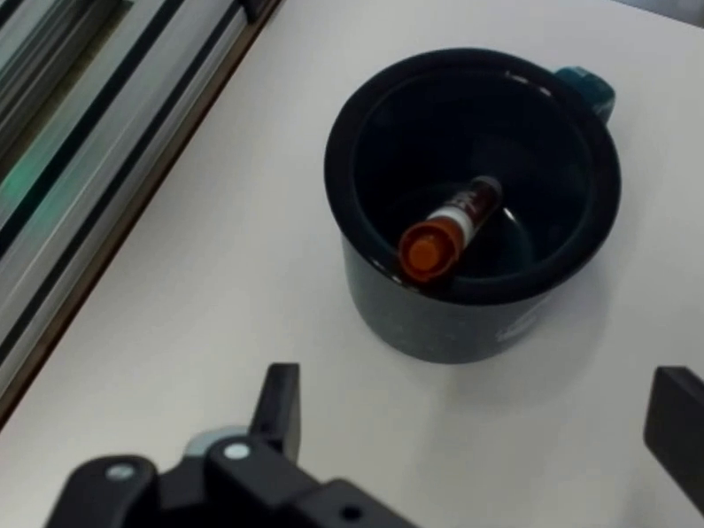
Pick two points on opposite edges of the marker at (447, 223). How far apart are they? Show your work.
Actual span ≈ 1.6 cm
Edge pixels: (437, 209), (466, 247)
Span in the image = sqrt((466 - 437)^2 + (247 - 209)^2) = 48 px
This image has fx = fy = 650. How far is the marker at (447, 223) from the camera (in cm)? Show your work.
Distance = focal length * actual span / span in the image = 650 * 1.6 / 48 = 21.7 cm
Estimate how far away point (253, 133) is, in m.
0.35
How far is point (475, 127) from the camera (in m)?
0.27
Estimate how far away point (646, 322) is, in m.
0.30
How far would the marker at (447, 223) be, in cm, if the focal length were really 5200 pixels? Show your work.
Distance = focal length * actual span / span in the image = 5200 * 1.6 / 48 = 173.3 cm
